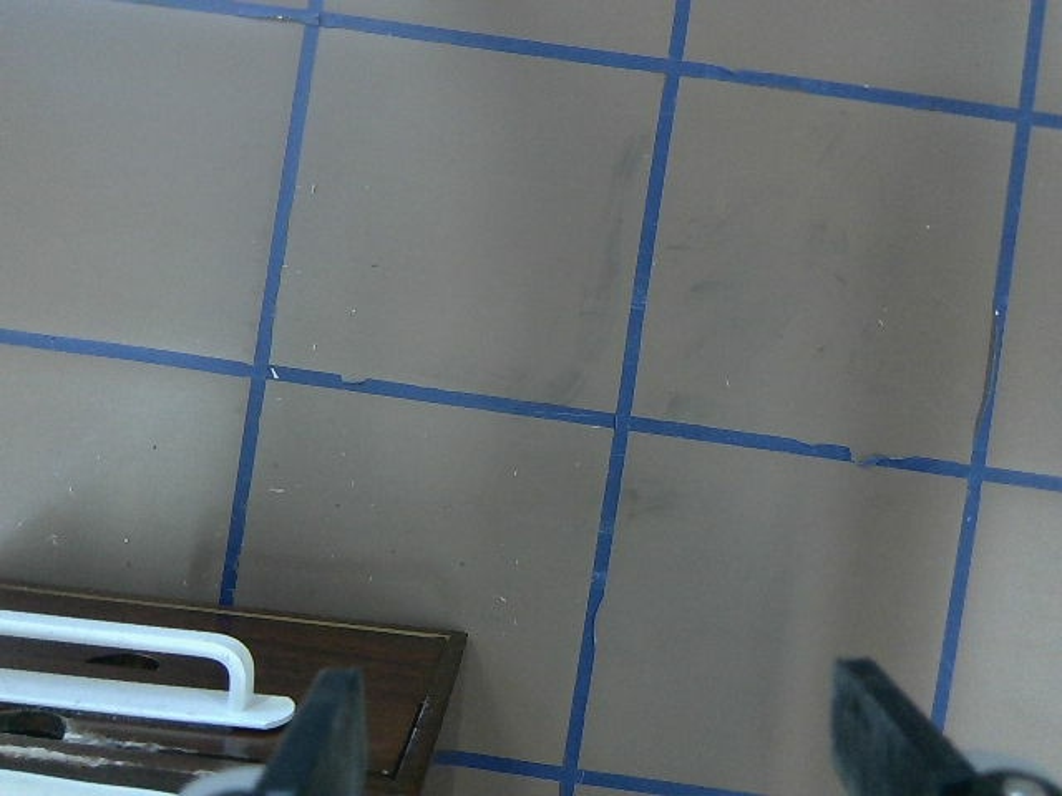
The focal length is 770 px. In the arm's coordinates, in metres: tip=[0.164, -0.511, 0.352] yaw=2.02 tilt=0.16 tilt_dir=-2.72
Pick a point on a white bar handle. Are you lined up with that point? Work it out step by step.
White bar handle: at (238, 708)
Spot straight below the gripper: (556, 516)
Gap right in the picture ≈ -0.149 m
Gap up in the picture ≈ -0.067 m
Picture right, in the arm's axes = (cos(yaw), sin(yaw)) = (cos(2.02), sin(2.02)) = (-0.434, 0.901)
Picture up, in the arm's axes = (-sin(yaw), cos(yaw)) = (-0.901, -0.434)
Move = gap right × picture right + gap up × picture up = -0.149 × (-0.434, 0.901) + (-0.067) × (-0.901, -0.434) = (0.125, -0.105) m
Goal = tip + move = (0.164, -0.511) + (0.125, -0.105) = (0.289, -0.616) m
Distance to move = √(0.125² + (-0.105)²) = 0.163 m
Lined up (within 0.02 m)? 0.163 ≥ 0.02, so no
